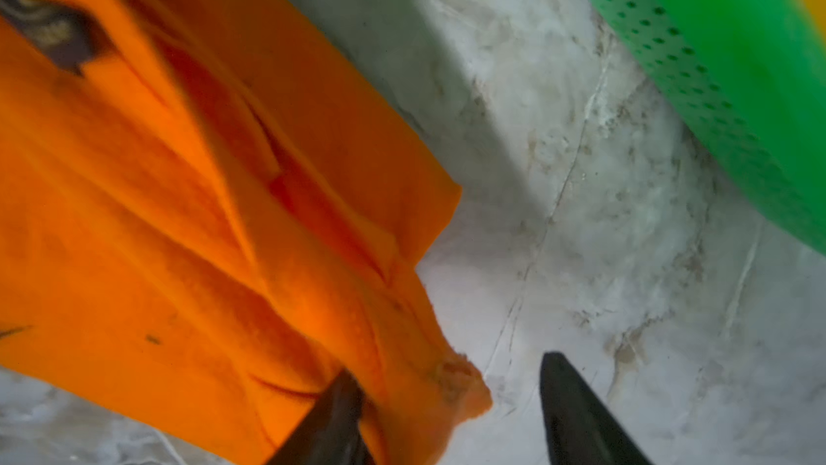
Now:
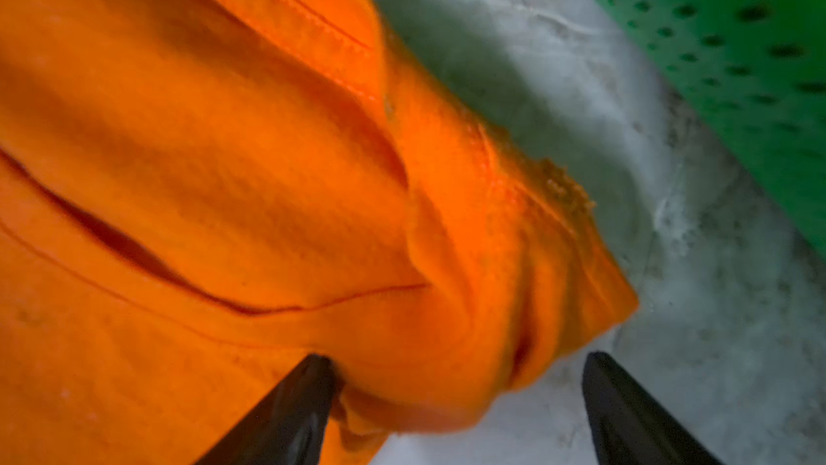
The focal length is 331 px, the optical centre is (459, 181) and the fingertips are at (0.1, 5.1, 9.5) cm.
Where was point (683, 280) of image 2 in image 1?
[606, 156]
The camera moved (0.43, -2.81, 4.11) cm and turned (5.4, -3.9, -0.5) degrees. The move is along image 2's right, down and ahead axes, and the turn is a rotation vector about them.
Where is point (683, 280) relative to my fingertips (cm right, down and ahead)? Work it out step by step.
In image 1: (606, 156)
Lens distortion: small, but non-square pixels can throw off triangulation
Estimated depth ≈ 11.5 cm
Right of the camera ≈ 7.8 cm
Down from the camera ≈ 3.2 cm
From the fingertips = (right, down, depth) − fingertips = (7.8, 3.2, 11.5) − (0.1, 5.1, 9.5) = (7.7, -1.9, 2.0) cm
Between the fingers? no
